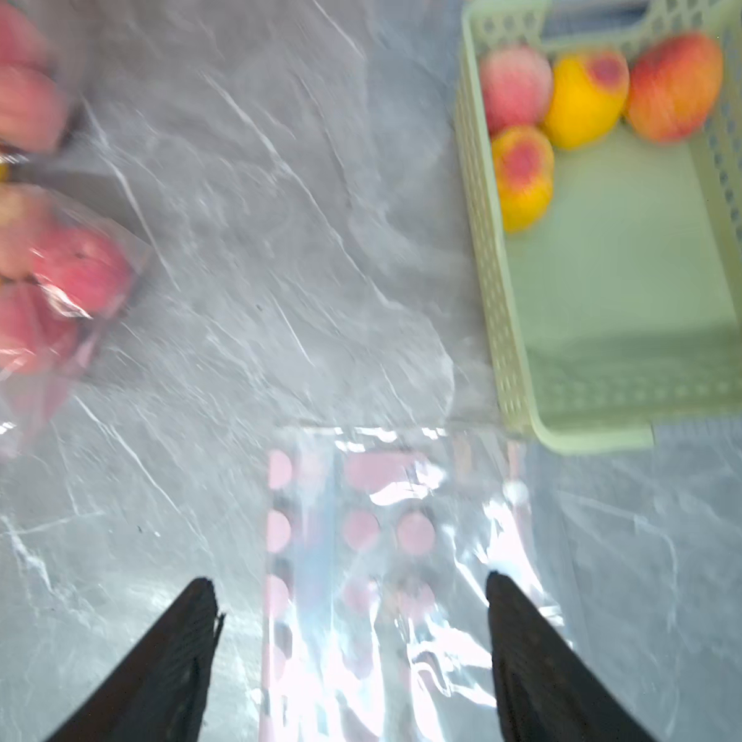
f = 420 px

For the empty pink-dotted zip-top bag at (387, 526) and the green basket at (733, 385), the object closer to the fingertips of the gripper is the empty pink-dotted zip-top bag.
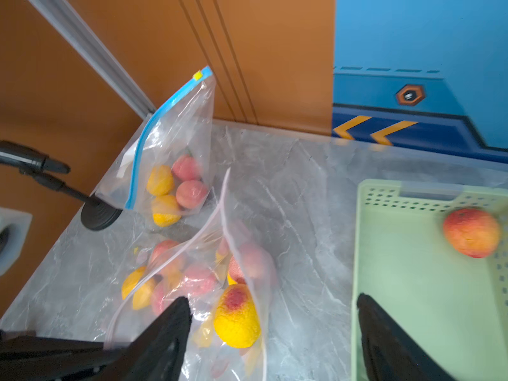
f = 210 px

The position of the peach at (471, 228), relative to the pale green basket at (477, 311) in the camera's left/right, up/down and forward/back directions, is 1 centimetre to the left, 11 centimetres up and 0 centimetres back.
